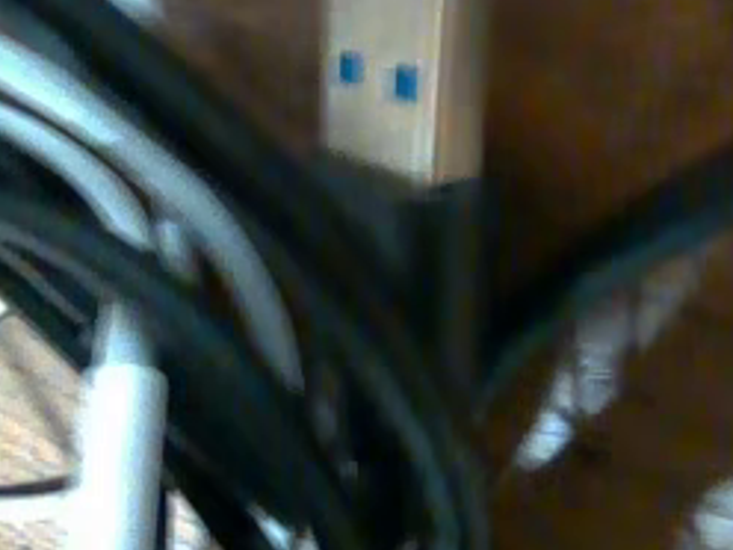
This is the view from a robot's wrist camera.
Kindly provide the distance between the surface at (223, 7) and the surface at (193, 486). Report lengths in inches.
1.7 inches
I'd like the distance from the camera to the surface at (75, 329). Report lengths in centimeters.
9.1 centimeters
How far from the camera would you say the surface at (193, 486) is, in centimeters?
8.9 centimeters
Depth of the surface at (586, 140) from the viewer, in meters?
0.070 meters
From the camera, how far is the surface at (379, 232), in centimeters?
7.4 centimeters
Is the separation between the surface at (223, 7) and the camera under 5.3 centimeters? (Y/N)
N
